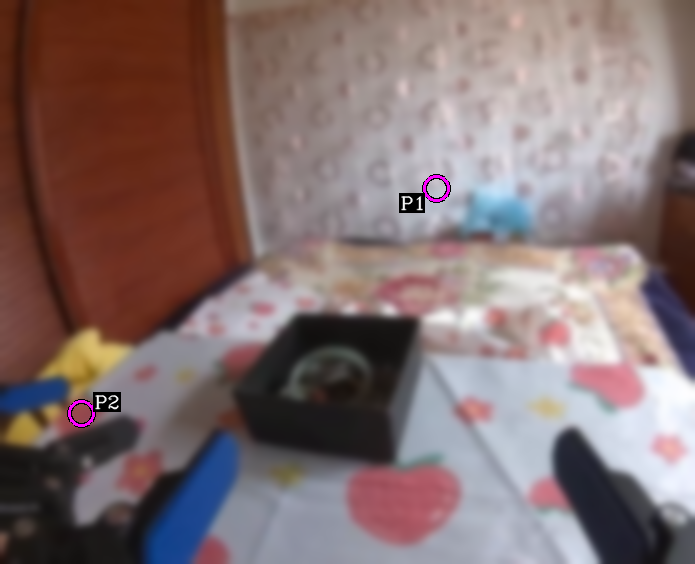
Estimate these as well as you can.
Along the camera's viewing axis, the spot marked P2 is 35.8cm out.
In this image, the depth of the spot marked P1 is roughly 203.2cm.
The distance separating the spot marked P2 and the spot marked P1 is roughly 196.6cm.
